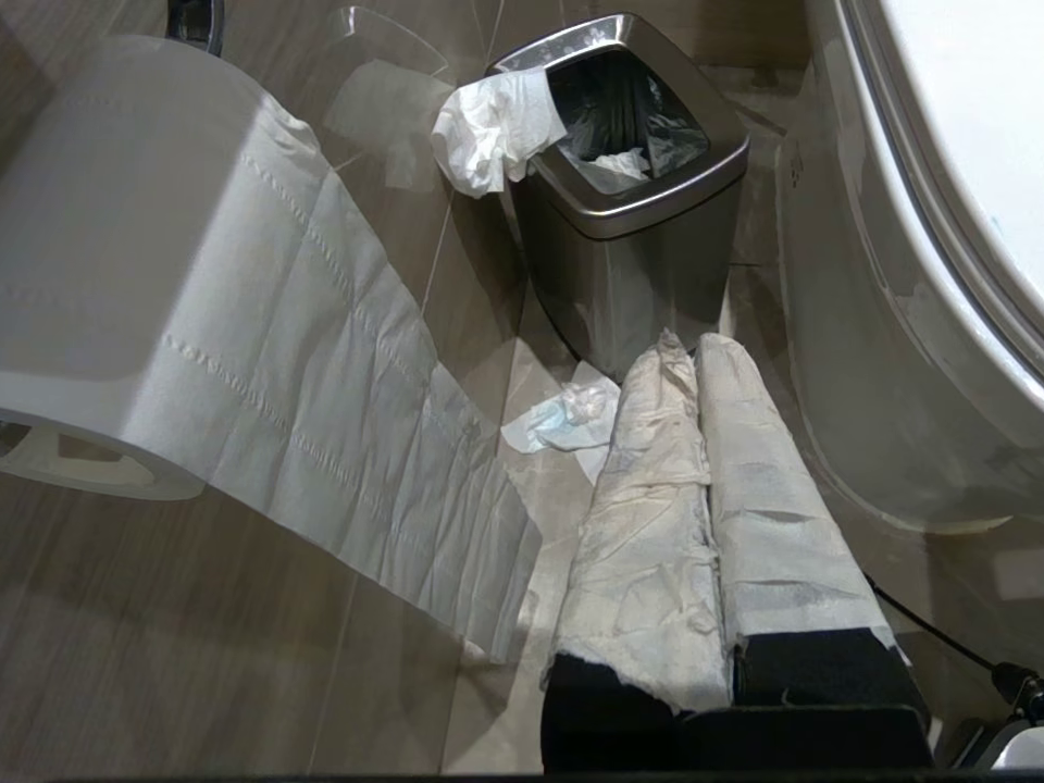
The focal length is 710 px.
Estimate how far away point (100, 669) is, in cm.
25.3
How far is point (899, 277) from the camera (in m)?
0.42
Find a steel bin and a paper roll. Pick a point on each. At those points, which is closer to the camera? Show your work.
Steel bin: pixel (622, 196), depth: about 55.9 cm
Paper roll: pixel (90, 271), depth: about 14.7 cm
Depths: 14.7 < 55.9
Closer to the camera: paper roll
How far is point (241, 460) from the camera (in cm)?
17.5
